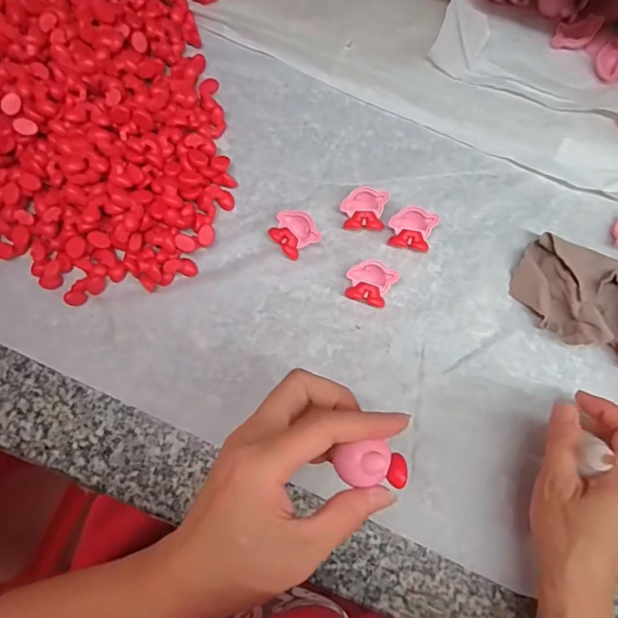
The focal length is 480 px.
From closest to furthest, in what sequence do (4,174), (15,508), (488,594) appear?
(488,594)
(4,174)
(15,508)

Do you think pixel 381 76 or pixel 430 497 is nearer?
pixel 430 497

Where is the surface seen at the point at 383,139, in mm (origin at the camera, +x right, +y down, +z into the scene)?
(64, -145, 414)

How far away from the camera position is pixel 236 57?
42.6 centimetres

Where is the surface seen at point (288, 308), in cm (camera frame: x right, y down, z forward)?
(-1.6, 0.0, 38.0)

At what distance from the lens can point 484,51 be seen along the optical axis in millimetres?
402

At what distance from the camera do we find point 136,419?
36.3cm

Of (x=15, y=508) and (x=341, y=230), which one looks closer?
(x=341, y=230)

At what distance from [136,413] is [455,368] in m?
0.24

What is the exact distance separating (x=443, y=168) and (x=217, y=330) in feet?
0.76

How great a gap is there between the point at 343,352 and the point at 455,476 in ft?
0.40

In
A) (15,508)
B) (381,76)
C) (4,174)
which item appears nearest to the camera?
(4,174)

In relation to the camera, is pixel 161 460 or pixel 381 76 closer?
pixel 161 460

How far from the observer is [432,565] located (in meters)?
0.34

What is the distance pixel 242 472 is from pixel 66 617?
0.14 m

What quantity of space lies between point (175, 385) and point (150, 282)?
0.08m

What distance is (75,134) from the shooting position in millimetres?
364

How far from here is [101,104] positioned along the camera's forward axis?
369 millimetres

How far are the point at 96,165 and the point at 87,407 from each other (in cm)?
18.3

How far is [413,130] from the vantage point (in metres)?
0.42

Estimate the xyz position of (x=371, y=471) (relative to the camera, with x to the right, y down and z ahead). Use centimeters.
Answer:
(3.0, 7.8, 23.2)

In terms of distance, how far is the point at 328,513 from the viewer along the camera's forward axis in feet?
0.74

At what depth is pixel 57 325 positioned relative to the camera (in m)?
0.38
